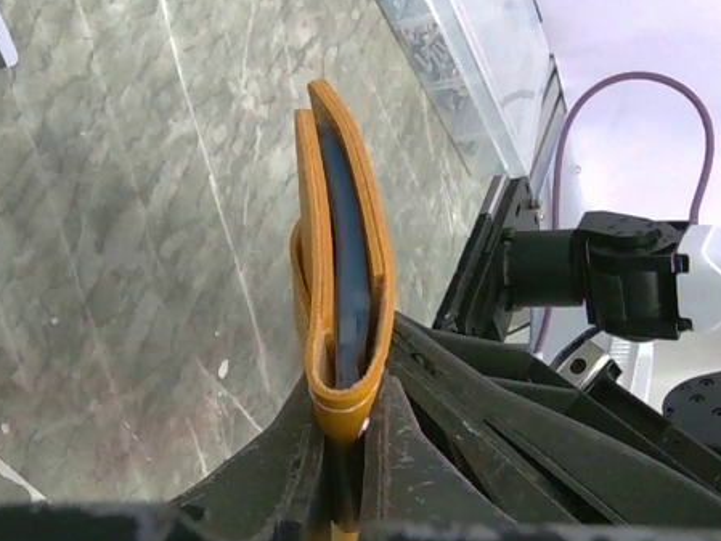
Please tell me the depth of point [386, 60] as seen from the camera. I need it in cm. Roughly is fine. 42
Of the two, point [635, 336] and point [275, 447], which is closest to the camera? point [275, 447]
am i right that point [108, 145] is further from camera than point [415, 63]
Yes or no? No.
Relative to the camera, is point [127, 124] farther off than point [270, 169]? Yes or no? No.
